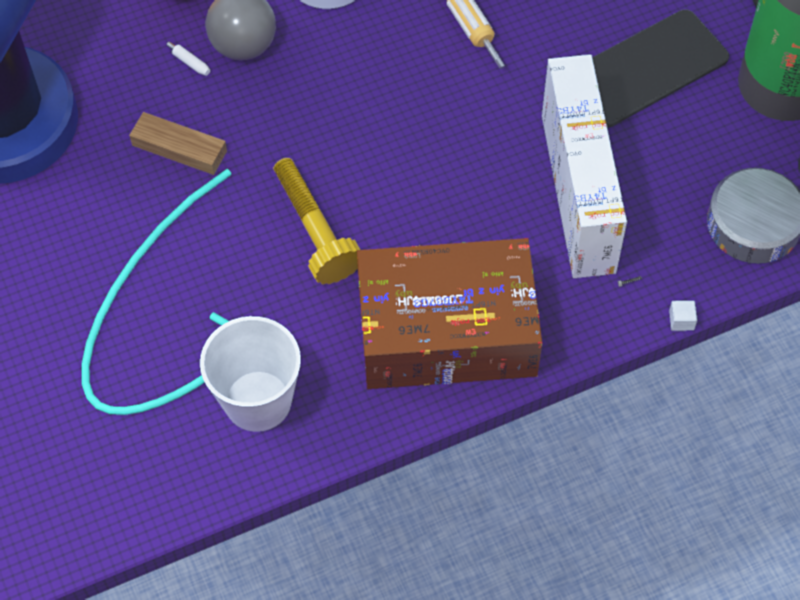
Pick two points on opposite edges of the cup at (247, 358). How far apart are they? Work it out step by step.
Real span ≈ 9.3 cm
Edges: (224, 324), (286, 413)
Apparent span = √((286 - 224)² + (413 - 324)²) = 108 px
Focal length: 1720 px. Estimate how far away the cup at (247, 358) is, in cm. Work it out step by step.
Distance from the camera = focal length · real span / apparent span = 1720 · 9.3 / 108 = 148.1 cm
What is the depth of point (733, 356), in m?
2.520
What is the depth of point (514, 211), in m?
1.577
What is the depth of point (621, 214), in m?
1.467
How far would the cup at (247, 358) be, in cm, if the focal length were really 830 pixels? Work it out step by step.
Distance from the camera = focal length · real span / apparent span = 830 · 9.3 / 108 = 71.5 cm
